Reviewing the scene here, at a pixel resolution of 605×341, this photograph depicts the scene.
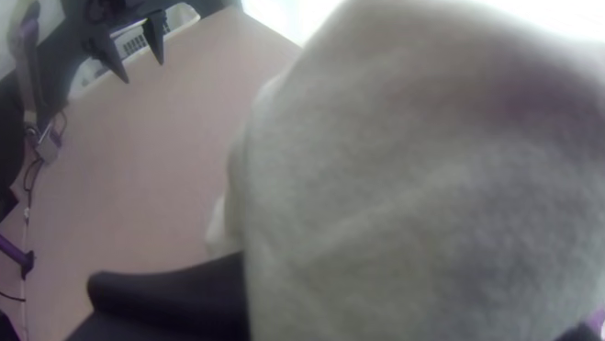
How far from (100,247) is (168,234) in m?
0.145

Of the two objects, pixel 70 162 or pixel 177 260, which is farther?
pixel 70 162

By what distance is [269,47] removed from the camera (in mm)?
668

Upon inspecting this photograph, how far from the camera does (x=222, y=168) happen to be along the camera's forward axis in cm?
46.1

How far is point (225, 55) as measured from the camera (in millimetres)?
698

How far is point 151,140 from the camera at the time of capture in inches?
21.94

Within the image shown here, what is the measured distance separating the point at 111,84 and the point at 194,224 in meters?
0.677

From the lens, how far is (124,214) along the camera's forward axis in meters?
0.453

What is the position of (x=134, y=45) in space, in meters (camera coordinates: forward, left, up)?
(1.173, 0.759, 0.531)

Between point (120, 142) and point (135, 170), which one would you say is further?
point (120, 142)

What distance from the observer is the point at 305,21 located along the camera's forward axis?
2.643 feet

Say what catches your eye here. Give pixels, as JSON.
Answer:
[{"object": "shirt", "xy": [450, 174]}]

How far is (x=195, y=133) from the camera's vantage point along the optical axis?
531 mm

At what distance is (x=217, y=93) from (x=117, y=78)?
48.4cm

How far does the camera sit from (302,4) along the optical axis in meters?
0.765

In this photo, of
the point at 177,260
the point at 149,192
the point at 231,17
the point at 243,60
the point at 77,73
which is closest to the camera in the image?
the point at 177,260

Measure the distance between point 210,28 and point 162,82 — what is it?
268mm

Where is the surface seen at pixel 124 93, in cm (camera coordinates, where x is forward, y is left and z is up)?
(73.0, 48.3, 19.6)
